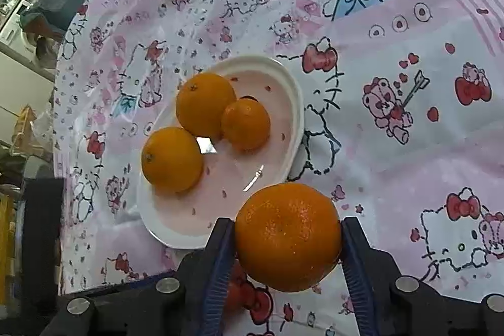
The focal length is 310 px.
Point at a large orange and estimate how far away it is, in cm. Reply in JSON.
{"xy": [287, 227], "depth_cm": 10.6}
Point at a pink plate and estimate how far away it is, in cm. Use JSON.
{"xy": [180, 221], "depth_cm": 27.4}
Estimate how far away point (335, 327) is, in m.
0.179
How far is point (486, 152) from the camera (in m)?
0.179
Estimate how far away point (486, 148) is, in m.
0.180
